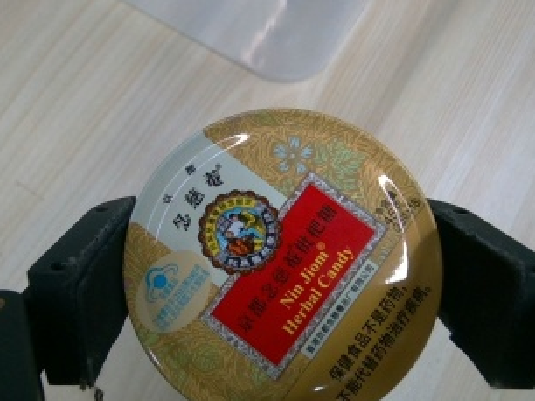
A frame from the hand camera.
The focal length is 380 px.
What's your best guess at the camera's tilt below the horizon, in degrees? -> 77
